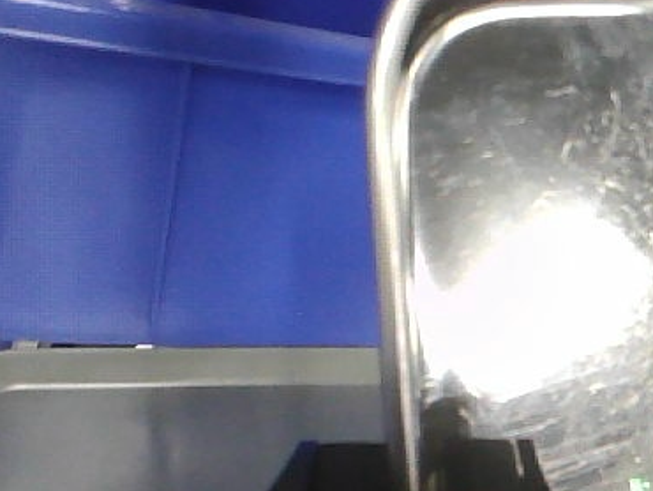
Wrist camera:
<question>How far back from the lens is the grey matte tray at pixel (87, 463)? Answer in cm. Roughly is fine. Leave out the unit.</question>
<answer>39</answer>
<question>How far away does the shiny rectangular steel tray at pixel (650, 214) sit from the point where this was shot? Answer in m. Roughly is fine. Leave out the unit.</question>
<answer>0.16</answer>
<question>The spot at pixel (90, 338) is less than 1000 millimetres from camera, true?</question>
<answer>Yep</answer>
